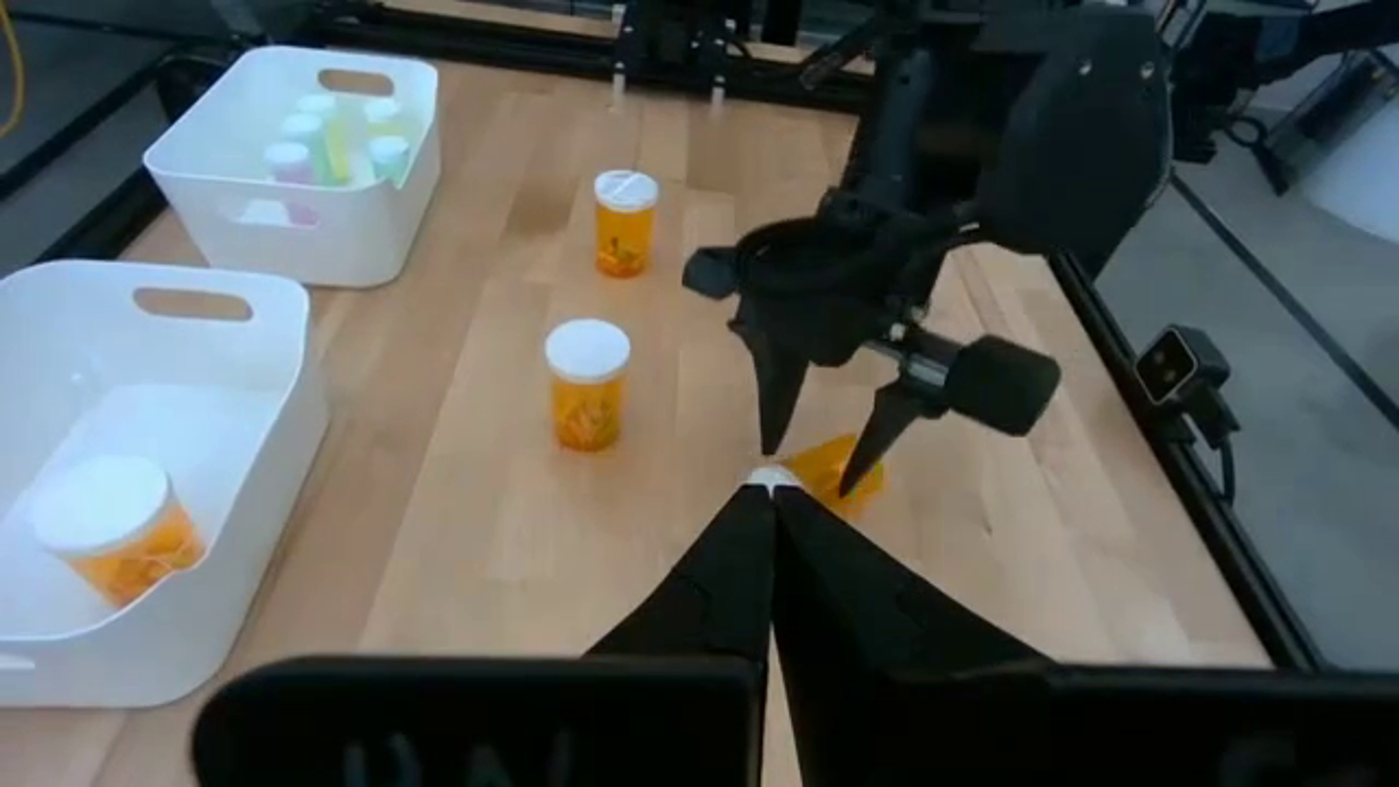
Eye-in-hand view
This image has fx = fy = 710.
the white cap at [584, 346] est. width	4.4 centimeters
